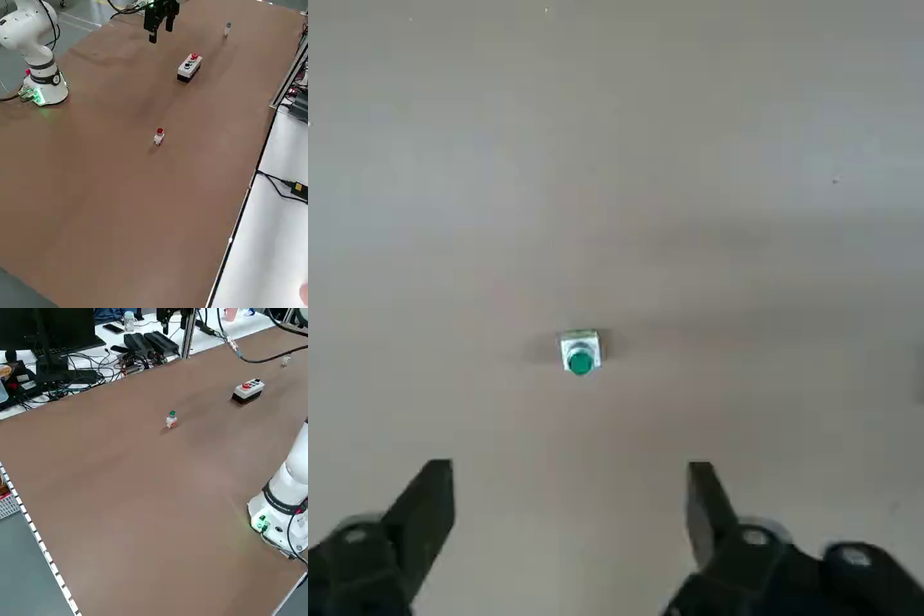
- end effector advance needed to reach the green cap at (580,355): 13 in
